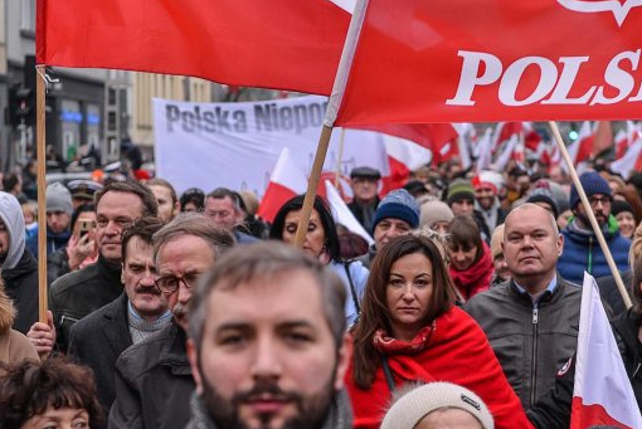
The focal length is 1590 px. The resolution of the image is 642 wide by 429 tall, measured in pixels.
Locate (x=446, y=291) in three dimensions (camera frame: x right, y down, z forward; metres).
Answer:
(0.47, 0.29, 6.00)

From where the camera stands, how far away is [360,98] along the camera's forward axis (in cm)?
602

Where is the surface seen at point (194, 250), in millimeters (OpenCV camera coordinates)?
(-441, 127, 5545)

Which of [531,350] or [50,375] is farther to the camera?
[531,350]

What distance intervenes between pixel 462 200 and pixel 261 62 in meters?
6.96

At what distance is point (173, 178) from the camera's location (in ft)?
47.9

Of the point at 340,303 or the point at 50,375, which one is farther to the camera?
the point at 50,375

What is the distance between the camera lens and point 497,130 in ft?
91.0

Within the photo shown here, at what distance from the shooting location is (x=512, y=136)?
27.5m

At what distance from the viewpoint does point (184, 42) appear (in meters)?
7.07

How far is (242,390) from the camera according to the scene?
2.74 metres

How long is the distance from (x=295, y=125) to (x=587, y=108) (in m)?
9.39

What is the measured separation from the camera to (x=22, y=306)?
7862 mm

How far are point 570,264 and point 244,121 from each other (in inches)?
216

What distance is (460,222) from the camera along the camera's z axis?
366 inches

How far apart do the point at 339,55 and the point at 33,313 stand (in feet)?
6.46

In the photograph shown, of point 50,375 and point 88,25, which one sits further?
point 88,25

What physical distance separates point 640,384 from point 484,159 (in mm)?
20950

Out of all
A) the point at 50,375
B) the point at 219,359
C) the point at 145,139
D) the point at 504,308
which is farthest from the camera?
the point at 145,139

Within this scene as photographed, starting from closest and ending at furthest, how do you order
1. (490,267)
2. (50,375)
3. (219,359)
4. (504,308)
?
1. (219,359)
2. (50,375)
3. (504,308)
4. (490,267)

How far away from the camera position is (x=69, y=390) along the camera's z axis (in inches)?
187

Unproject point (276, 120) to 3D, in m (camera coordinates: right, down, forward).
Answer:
(-0.42, -0.89, 15.04)

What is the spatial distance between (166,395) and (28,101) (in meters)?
15.3
